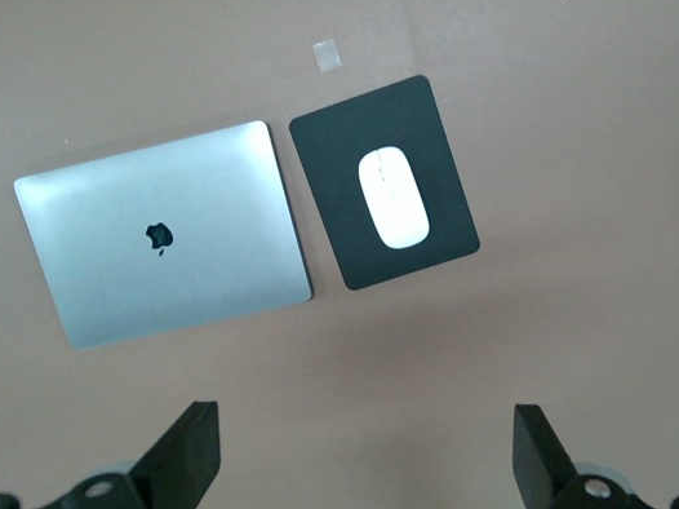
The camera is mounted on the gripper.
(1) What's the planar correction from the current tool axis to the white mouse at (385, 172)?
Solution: left: 6 millimetres; up: 87 millimetres
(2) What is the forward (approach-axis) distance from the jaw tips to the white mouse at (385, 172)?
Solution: 404 millimetres
